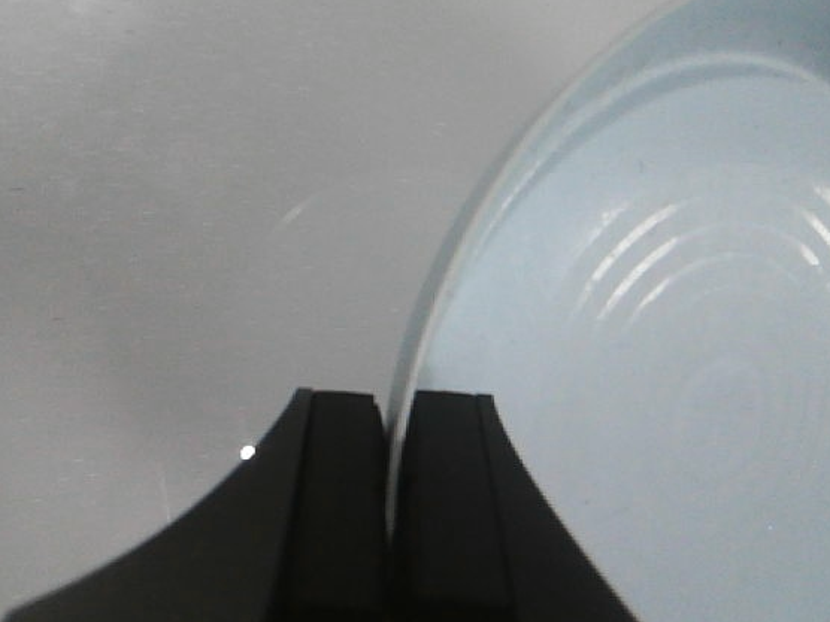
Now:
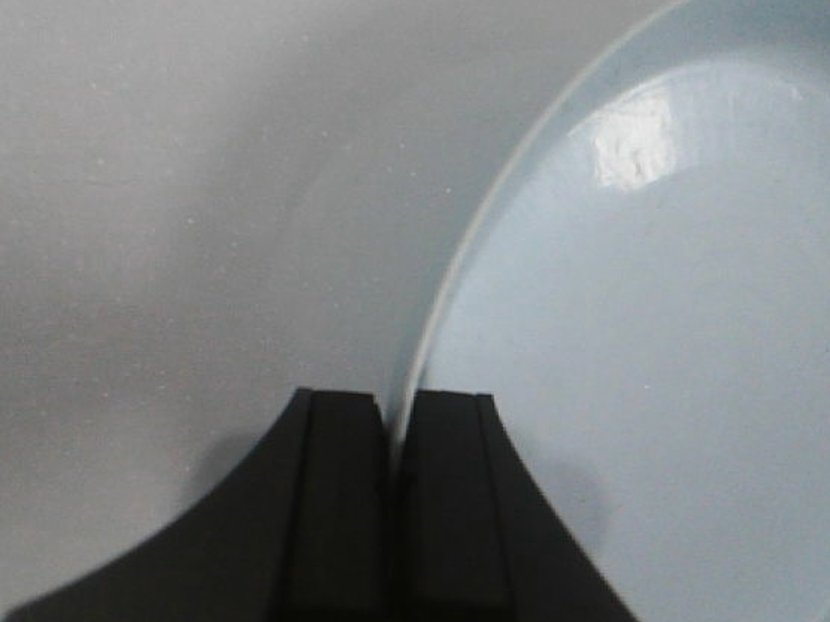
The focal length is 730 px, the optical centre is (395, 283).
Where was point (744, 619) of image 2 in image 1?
out of view
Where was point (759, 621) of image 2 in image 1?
out of view
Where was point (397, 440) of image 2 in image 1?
on the gripper
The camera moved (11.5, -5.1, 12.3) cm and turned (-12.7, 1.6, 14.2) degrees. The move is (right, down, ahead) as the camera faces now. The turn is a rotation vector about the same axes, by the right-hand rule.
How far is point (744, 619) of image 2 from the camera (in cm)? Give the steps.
Same point in image 1: out of view, so can't triangulate
Depth by eye ≈ 18.3 cm
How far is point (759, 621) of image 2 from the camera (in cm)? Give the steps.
Same point in image 1: out of view, so can't triangulate
Depth by eye ≈ 18.5 cm
